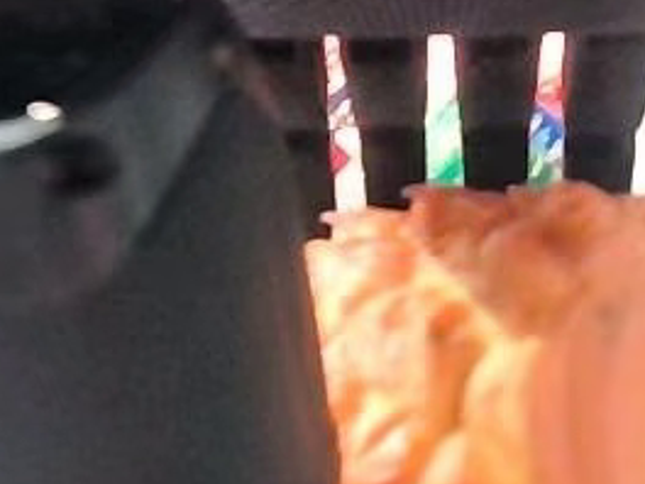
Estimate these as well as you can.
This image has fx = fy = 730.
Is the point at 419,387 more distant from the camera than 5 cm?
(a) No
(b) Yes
(b) Yes
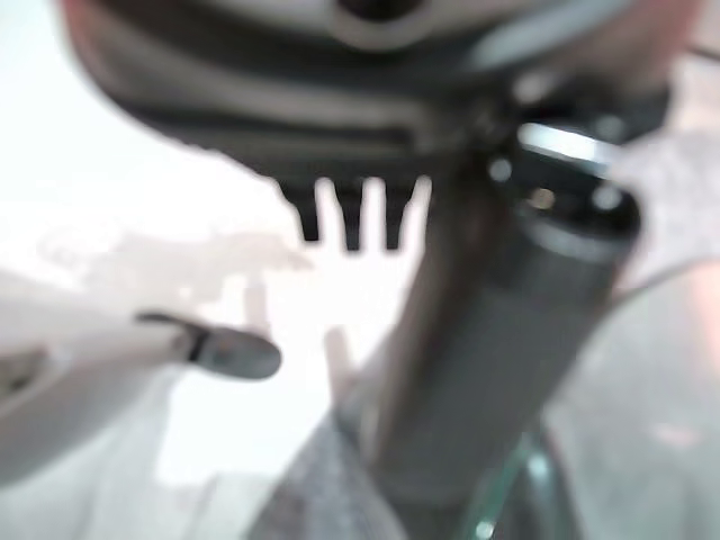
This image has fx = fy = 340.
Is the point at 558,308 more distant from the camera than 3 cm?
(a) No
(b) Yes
(b) Yes
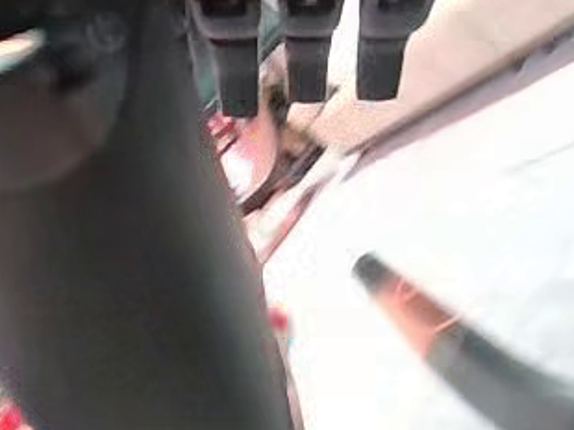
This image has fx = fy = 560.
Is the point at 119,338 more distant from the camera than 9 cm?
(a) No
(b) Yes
(a) No
